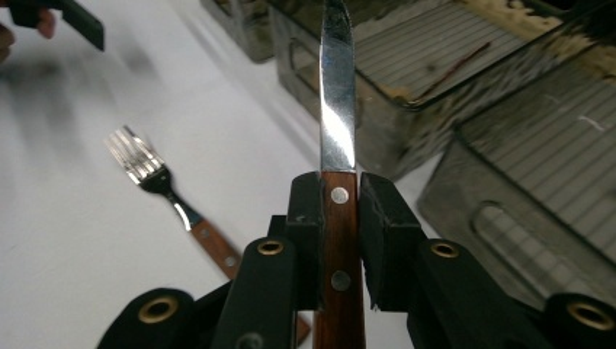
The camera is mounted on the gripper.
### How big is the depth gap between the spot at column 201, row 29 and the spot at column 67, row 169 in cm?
The spot at column 201, row 29 sits deeper in the scene than the spot at column 67, row 169, by 10.5 cm.

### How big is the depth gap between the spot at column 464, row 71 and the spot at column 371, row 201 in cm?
The spot at column 464, row 71 sits deeper in the scene than the spot at column 371, row 201, by 21.3 cm.

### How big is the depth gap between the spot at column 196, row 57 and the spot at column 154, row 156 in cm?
The spot at column 196, row 57 sits deeper in the scene than the spot at column 154, row 156, by 7.3 cm.

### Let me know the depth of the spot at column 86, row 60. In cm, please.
The depth of the spot at column 86, row 60 is 32.5 cm.

